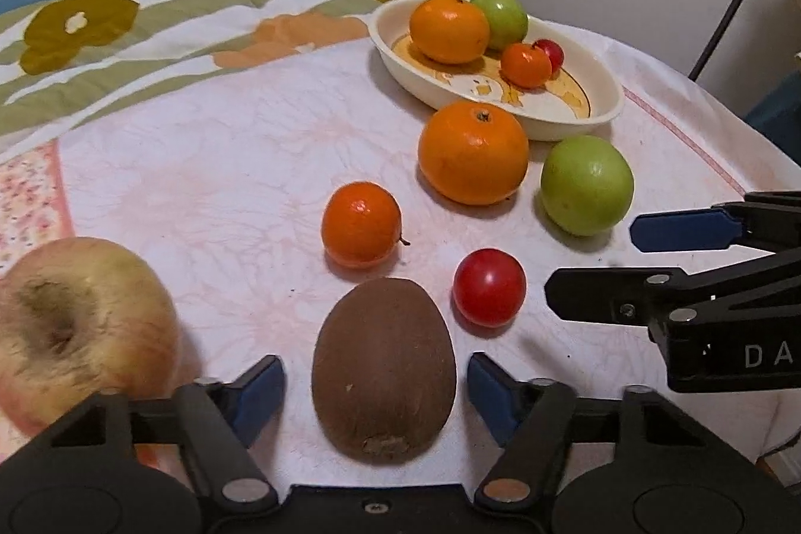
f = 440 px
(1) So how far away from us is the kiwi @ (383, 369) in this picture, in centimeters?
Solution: It's 12.9 centimeters away.
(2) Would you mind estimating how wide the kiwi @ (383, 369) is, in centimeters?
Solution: I'd say 4.6 centimeters.
